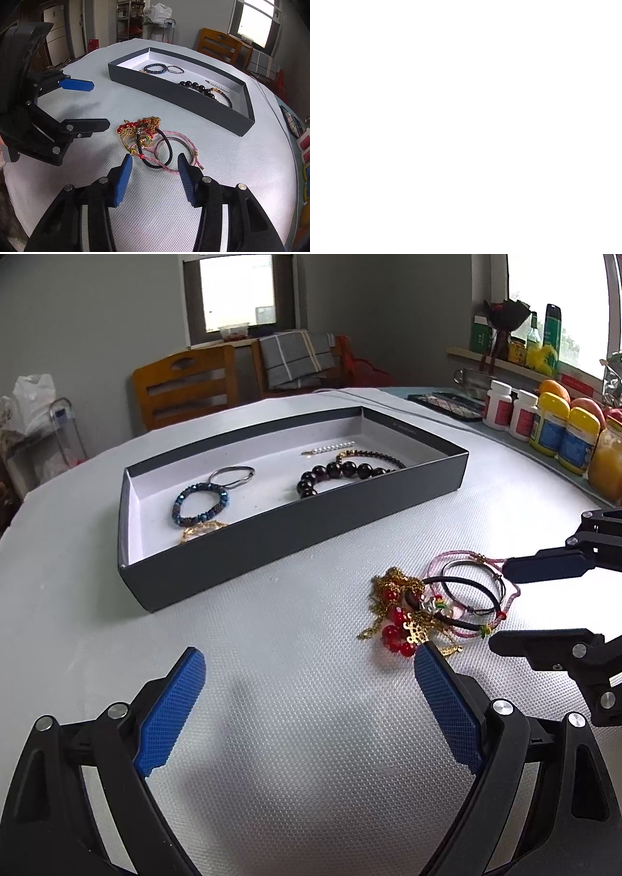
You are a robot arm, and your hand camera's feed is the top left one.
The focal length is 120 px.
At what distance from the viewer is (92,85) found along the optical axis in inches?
6.90

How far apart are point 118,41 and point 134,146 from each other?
2.76 metres

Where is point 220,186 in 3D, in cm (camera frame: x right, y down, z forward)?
(4.3, 4.0, 6.5)

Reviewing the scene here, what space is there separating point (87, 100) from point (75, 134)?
0.13 metres

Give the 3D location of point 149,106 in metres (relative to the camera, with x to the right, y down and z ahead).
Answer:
(-0.009, -0.032, 0.201)

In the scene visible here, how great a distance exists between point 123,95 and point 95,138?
0.10 meters

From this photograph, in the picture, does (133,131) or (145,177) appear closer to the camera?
(145,177)

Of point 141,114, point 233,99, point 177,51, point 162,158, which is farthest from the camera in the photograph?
point 177,51

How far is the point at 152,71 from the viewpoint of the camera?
0.27 meters

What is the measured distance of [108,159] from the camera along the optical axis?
0.14 m

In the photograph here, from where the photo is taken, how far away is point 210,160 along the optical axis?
14.7 centimetres

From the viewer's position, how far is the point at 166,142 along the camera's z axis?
149 millimetres

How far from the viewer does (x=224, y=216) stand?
98 millimetres

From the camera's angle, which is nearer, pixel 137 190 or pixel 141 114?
pixel 137 190

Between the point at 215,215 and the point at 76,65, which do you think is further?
the point at 76,65

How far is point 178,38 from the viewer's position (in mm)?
1043

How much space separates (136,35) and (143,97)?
2.50 metres

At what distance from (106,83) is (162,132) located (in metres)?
0.17

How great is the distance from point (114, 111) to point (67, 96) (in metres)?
0.13

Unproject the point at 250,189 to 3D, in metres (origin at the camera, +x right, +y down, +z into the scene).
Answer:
(0.139, 0.091, 0.118)

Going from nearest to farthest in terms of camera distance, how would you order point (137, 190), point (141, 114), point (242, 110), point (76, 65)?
point (137, 190)
point (141, 114)
point (242, 110)
point (76, 65)

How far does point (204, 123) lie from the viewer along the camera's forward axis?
188 millimetres

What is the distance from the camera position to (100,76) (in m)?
0.26
